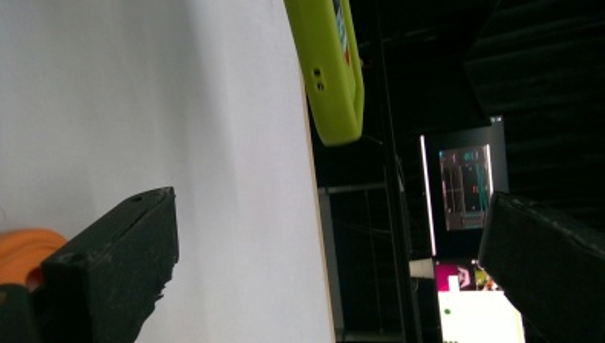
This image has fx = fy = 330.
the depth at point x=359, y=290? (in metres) Point x=359, y=290 sits about 1.88 metres away.
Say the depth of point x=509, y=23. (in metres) Approximately 1.60 metres.
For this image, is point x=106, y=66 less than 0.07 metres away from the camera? no
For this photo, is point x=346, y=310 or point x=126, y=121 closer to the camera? It looks like point x=126, y=121 is nearer.
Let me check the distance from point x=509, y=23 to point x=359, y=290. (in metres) Around 1.55 metres.
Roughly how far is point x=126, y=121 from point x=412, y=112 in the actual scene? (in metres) About 1.32 metres, straight-line.
